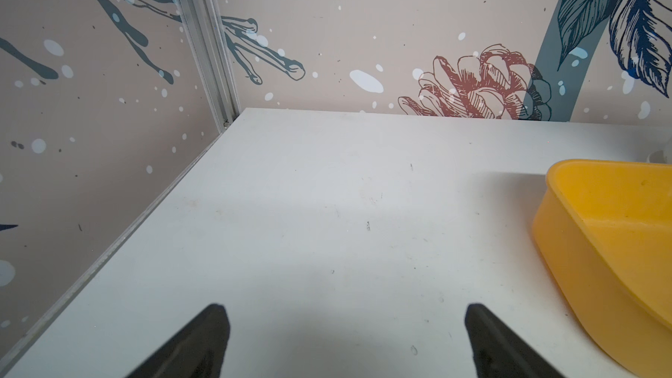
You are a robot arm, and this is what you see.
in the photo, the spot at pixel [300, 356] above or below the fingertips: Below.
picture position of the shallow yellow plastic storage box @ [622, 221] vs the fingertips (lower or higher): Higher.
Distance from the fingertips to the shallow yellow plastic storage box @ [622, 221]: 0.319 m.
